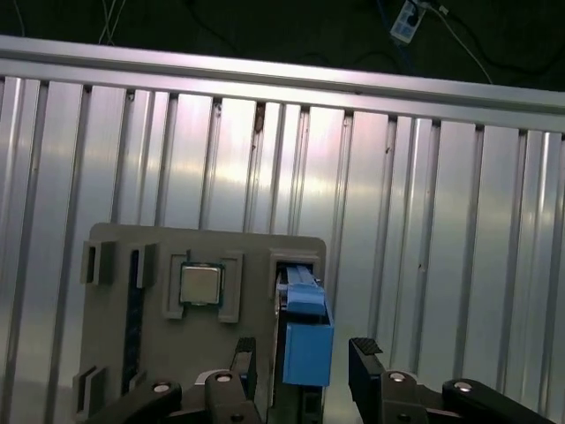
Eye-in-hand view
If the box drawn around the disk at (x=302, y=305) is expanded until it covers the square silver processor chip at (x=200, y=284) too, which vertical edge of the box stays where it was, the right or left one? right
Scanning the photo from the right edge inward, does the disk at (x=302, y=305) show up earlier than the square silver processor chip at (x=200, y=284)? yes
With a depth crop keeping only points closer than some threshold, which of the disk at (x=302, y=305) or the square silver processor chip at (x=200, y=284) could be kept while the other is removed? the disk
